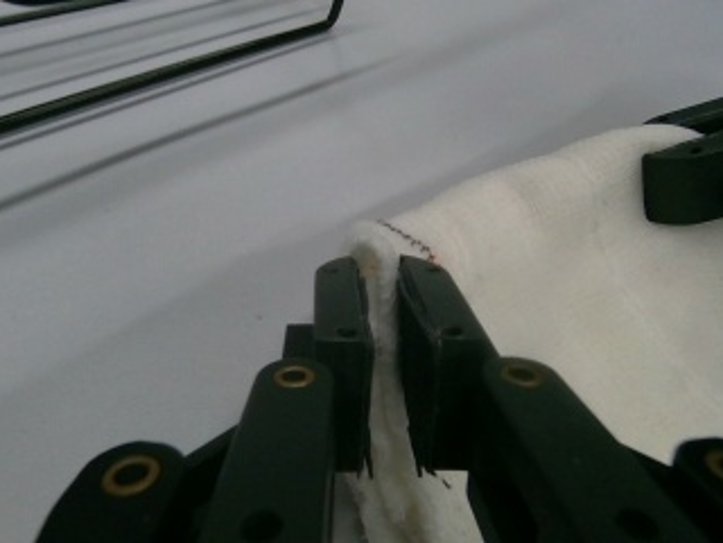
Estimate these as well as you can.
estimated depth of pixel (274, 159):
16.3 centimeters
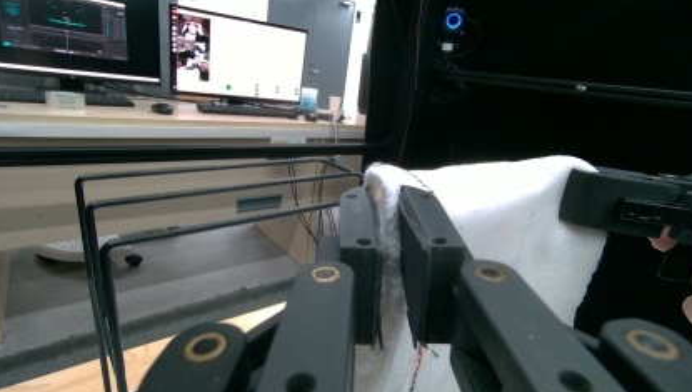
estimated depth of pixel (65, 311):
133.6 centimeters
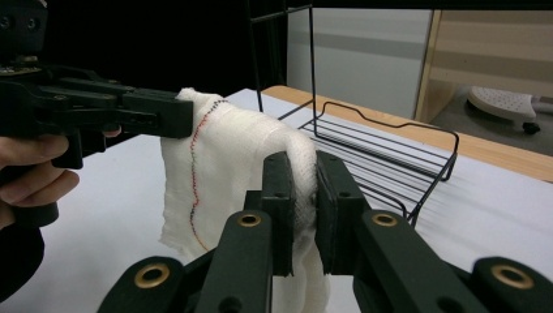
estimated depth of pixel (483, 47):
115.8 centimeters
